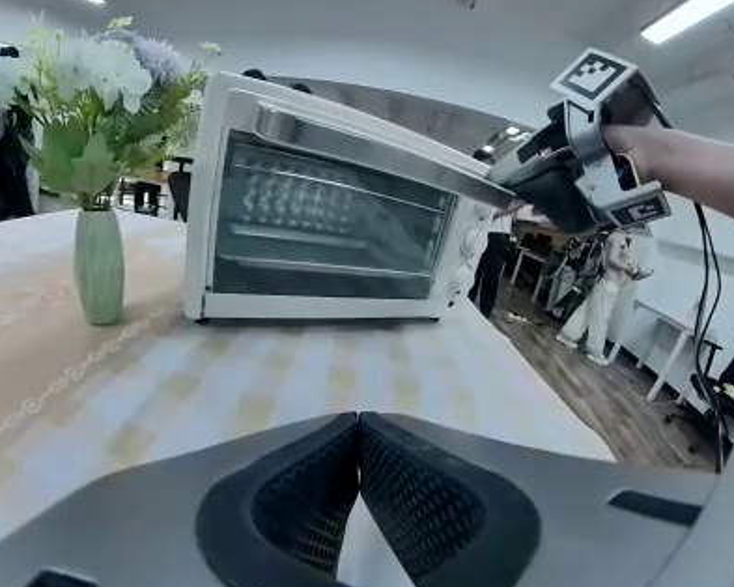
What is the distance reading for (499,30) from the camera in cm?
261.1

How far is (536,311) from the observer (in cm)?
422.2

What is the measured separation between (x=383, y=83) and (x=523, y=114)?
1893 millimetres

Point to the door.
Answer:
[352,144]

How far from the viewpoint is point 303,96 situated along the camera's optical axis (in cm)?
24.4

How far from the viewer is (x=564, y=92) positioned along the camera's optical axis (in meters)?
0.198

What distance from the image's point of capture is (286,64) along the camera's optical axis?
3.052 metres

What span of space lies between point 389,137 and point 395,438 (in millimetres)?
314

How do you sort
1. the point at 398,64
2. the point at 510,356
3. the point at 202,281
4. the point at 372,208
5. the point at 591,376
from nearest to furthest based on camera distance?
the point at 202,281
the point at 372,208
the point at 510,356
the point at 591,376
the point at 398,64

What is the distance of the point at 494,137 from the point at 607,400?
383.8cm

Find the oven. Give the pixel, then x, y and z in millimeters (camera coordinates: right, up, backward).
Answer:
(333, 217), at (-41, 92, -333)

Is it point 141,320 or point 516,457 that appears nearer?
point 516,457

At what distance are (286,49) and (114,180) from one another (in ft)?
14.040

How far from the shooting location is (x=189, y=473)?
2.46 inches

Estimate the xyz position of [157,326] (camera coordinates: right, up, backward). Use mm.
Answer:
(-251, -42, -291)

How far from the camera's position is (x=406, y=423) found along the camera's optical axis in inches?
3.90

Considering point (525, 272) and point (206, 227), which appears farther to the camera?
point (525, 272)

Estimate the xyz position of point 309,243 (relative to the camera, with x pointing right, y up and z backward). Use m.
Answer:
(-0.070, 0.060, -0.334)

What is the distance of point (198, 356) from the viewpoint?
27.0cm
